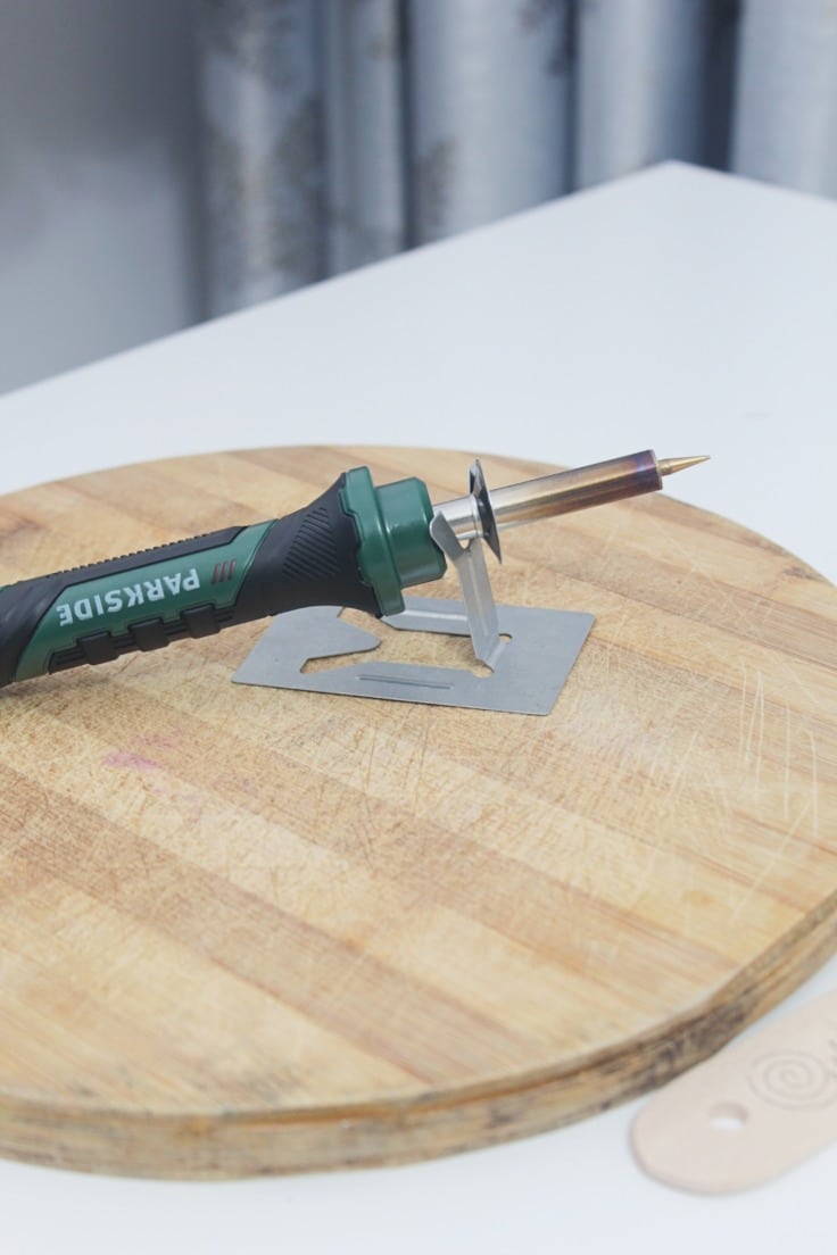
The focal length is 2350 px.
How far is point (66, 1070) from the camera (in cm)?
47.3
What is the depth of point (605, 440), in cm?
73.5
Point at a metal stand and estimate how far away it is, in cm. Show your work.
Location: (489, 628)
Edge pixels: (239, 667), (593, 620)
Size in the image = √((593 − 239)² + (667 − 620)²) = 357 px
Physical size ≈ 9.0 cm
Distance = focal length × physical size ÷ size in the image = 2350 × 9.0 ÷ 357 = 59.2 cm
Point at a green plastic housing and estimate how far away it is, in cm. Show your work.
Location: (391, 534)
Edge pixels: (366, 467), (403, 607)
Size in the image = √((403 − 366)² + (607 − 467)²) = 145 px
Physical size ≈ 3.5 cm
Distance = focal length × physical size ÷ size in the image = 2350 × 3.5 ÷ 145 = 56.7 cm
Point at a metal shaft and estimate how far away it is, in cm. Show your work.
Location: (562, 492)
Edge pixels: (447, 520), (703, 457)
Size in the image = √((703 − 447)² + (520 − 457)²) = 264 px
Physical size ≈ 6.4 cm
Distance = focal length × physical size ÷ size in the image = 2350 × 6.4 ÷ 264 = 57.0 cm
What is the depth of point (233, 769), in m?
0.553
